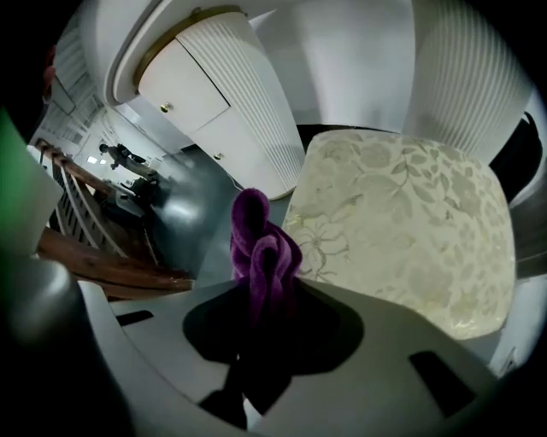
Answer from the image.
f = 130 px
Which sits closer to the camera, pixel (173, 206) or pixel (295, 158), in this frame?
The nearer one is pixel (295, 158).
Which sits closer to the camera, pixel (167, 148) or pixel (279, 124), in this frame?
The nearer one is pixel (279, 124).
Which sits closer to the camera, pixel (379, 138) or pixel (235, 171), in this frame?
The nearer one is pixel (379, 138).
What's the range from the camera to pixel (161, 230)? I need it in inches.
46 inches.
